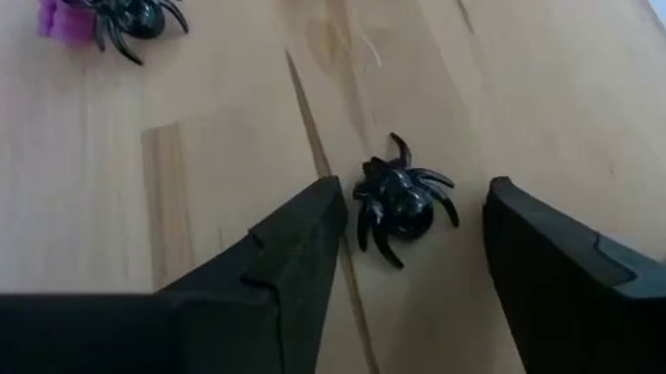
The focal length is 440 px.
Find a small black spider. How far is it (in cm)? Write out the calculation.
Position in the image: (403, 202)
Edge pixels: (362, 251), (431, 170)
Apparent size = √((431 - 362)² + (251 - 170)²) = 106 px
Actual size ≈ 2.7 cm
Depth = focal length · actual size / apparent size = 440 · 2.7 / 106 = 11.2 cm
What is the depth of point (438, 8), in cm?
13.6
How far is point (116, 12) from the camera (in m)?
0.123
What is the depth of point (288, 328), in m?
0.064
